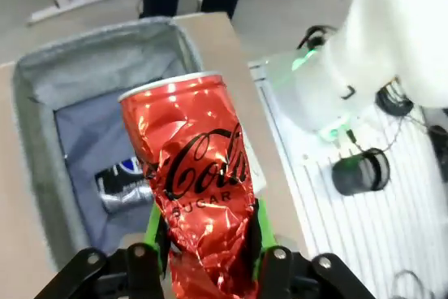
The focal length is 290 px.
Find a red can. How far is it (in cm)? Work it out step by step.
Position in the image: (182, 121)
Opposite edges: (161, 209), (250, 183)
Size in pixels = √((250 − 161)² + (209 − 183)²) = 93 px
Real size ≈ 4.1 cm
Distance from the camera = focal length × real size / size in pixels = 290 × 4.1 / 93 = 12.8 cm
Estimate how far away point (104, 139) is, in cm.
38.7
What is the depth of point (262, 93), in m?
0.575
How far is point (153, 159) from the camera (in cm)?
11.9
